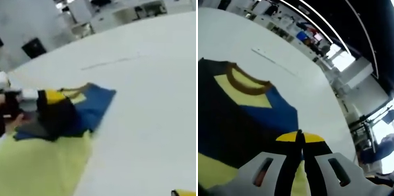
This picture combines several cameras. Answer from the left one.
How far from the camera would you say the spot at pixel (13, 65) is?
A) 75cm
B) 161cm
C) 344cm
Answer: C
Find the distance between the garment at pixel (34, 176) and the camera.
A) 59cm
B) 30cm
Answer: B
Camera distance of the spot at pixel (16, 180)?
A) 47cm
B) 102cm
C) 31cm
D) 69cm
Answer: C
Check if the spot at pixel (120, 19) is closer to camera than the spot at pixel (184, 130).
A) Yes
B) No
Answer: B
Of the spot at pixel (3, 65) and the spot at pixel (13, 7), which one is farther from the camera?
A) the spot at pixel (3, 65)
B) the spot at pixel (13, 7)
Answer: A
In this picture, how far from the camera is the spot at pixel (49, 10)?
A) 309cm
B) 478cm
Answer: A
